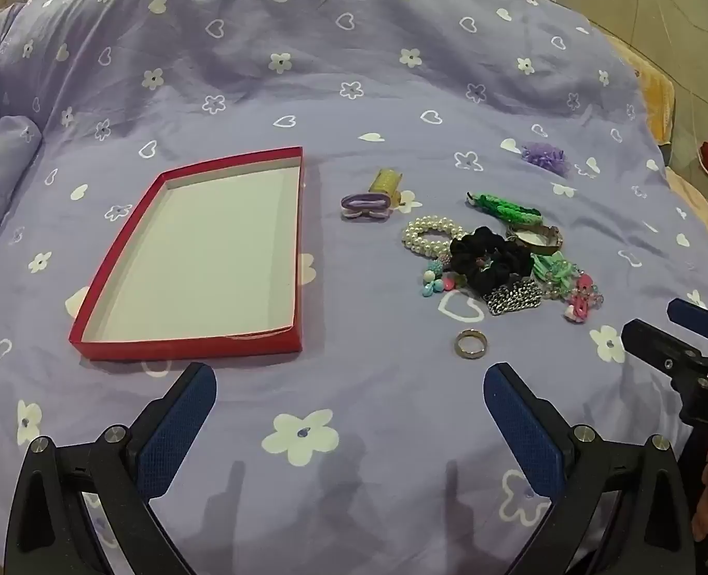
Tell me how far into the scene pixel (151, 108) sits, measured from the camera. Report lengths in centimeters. 41.7cm
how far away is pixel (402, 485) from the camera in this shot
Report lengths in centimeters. 13.9cm
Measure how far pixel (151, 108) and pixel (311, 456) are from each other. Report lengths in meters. 0.588m
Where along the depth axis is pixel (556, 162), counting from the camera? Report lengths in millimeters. 388mm
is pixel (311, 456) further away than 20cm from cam no
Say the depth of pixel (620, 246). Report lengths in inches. 11.6in
